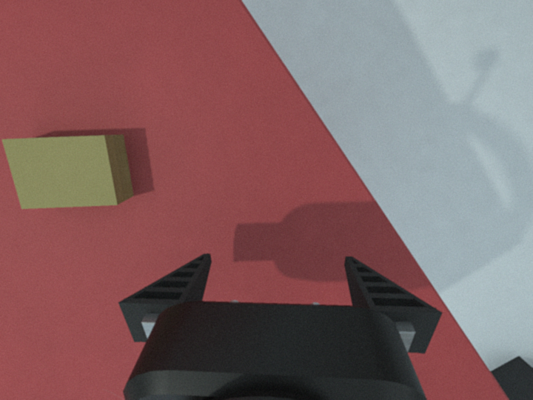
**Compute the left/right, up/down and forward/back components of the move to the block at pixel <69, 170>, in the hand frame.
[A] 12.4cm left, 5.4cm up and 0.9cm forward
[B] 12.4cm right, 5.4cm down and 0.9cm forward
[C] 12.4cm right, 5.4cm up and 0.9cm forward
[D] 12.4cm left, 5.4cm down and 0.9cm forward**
[A]

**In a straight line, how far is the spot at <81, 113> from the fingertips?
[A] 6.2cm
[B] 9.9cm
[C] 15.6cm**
[C]

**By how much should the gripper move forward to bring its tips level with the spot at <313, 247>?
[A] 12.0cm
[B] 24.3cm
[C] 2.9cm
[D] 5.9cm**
[C]

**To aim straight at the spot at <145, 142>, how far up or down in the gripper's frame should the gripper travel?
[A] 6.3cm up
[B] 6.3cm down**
[A]

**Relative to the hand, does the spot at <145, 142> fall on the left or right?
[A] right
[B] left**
[B]

